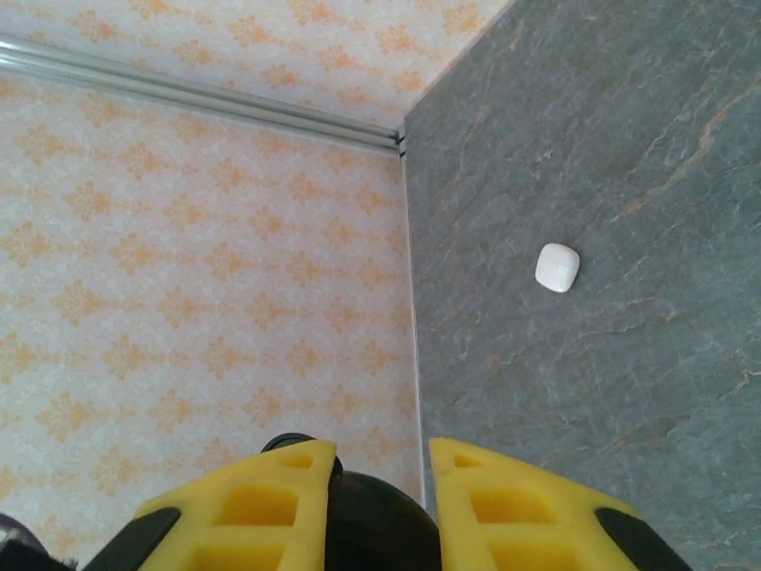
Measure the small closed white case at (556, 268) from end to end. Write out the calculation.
Actual span ≈ 4.7 cm
Edges: (548, 289), (565, 245)
Span in the image = sqrt((565 - 548)^2 + (289 - 245)^2) = 47 px
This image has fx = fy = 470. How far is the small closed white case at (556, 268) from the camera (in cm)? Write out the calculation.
Depth = focal length * actual span / span in the image = 470 * 4.7 / 47 = 47.0 cm
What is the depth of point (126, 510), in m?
0.58
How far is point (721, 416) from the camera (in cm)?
33.9
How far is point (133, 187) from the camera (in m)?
0.67
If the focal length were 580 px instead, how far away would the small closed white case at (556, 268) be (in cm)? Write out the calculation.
Depth = focal length * actual span / span in the image = 580 * 4.7 / 47 = 58.0 cm
